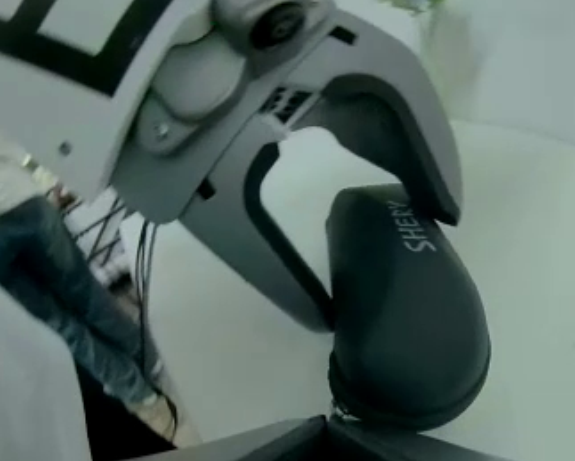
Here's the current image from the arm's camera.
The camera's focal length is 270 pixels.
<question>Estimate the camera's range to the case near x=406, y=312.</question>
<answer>From the lens, the case near x=406, y=312 is about 99 mm away.</answer>
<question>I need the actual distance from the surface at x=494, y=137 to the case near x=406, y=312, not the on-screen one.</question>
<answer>The surface at x=494, y=137 and the case near x=406, y=312 are 427 mm apart.</answer>
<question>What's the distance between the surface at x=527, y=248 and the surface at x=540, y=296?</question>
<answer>Going straight from the surface at x=527, y=248 to the surface at x=540, y=296 covers 53 mm.</answer>
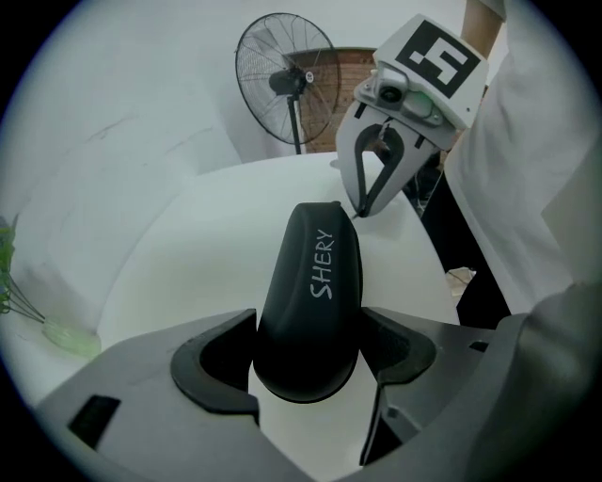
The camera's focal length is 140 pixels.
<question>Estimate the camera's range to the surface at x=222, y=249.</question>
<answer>From the lens, the surface at x=222, y=249 is about 185 mm away.</answer>
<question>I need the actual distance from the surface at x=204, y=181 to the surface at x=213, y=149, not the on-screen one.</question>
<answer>The surface at x=204, y=181 and the surface at x=213, y=149 are 241 mm apart.</answer>
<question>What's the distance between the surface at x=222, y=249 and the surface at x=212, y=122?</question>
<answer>Going straight from the surface at x=222, y=249 to the surface at x=212, y=122 covers 640 mm.</answer>
